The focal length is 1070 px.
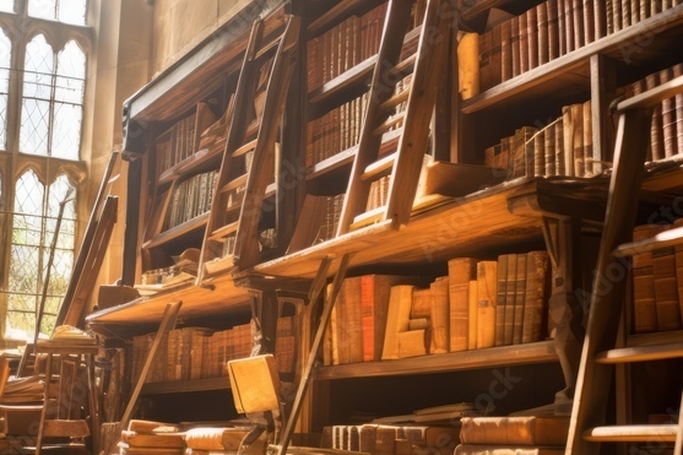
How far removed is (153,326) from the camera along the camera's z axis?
24.8ft

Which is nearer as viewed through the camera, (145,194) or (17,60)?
(145,194)

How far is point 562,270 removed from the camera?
363 cm

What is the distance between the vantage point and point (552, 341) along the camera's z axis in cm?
361

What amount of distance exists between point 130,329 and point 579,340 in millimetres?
4641

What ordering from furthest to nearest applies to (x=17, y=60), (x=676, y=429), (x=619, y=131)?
(x=17, y=60) → (x=619, y=131) → (x=676, y=429)

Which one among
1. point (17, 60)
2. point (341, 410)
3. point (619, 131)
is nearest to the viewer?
point (619, 131)

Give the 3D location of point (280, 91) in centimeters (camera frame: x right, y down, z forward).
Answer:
(-32, -71, 562)

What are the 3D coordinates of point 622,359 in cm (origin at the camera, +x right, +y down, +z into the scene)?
(74, 35, 281)

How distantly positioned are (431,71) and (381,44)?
1.27 ft

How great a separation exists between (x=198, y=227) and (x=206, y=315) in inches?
24.2

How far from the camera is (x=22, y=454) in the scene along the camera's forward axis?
715 centimetres

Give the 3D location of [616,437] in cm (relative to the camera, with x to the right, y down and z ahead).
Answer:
(69, 53, 269)

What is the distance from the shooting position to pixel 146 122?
26.0ft

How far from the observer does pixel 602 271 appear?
9.55 feet

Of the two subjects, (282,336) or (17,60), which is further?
(17,60)

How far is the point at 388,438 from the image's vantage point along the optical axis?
431 cm

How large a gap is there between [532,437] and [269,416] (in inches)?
72.5

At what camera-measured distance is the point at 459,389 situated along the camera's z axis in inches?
202

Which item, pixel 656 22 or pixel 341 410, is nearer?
pixel 656 22

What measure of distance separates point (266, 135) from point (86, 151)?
654 centimetres

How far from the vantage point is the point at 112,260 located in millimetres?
10954

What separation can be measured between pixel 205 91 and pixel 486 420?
4088 mm
